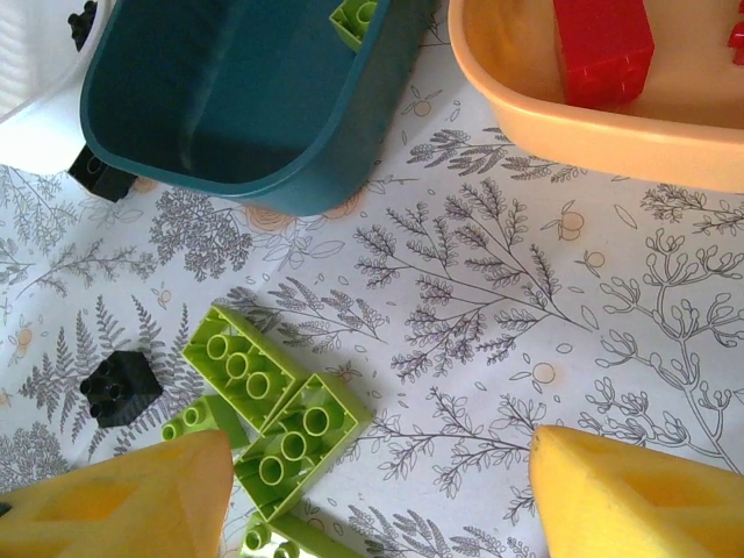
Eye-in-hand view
Prompt: Would it be wrong to say the gripper is to the right of the black square lego near 122,386 in the wrist camera image?
Response: no

Prompt: Would it be wrong to say the part of the dark teal tray near 236,99 is in the right half of the picture?
Response: yes

Prompt: If something struck the lime-green brick near 210,413 on its left as seen in the photo, would the lime-green brick near 210,413 move toward the edge or the middle of the frame?
Response: the middle

Prompt: If the black square lego near 122,386 were pushed directly toward the centre of the photo, which way would it move in the image, right or left?
Response: right

Prompt: If the robot was trying to centre the dark teal tray near 236,99, did its aim overshoot to the right?
Response: yes

